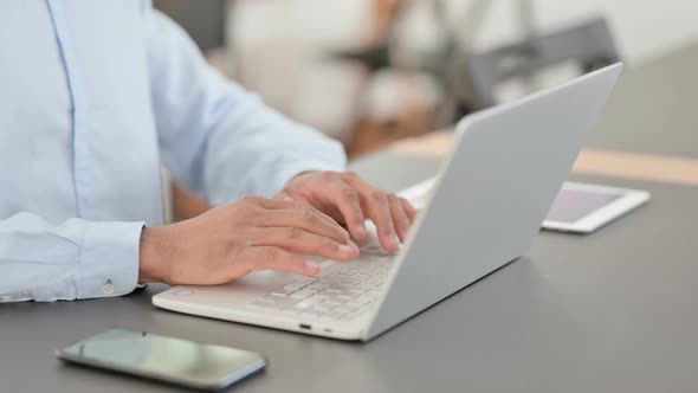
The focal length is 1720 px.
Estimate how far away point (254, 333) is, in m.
1.461
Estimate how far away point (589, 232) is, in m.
1.761
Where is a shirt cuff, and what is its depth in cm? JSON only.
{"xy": [109, 259], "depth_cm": 156.8}
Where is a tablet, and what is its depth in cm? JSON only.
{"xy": [566, 206], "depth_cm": 186.5}
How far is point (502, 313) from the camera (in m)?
1.510
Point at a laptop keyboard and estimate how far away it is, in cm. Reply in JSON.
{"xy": [334, 289], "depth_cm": 152.6}
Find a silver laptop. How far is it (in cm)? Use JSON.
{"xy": [440, 234], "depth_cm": 142.6}
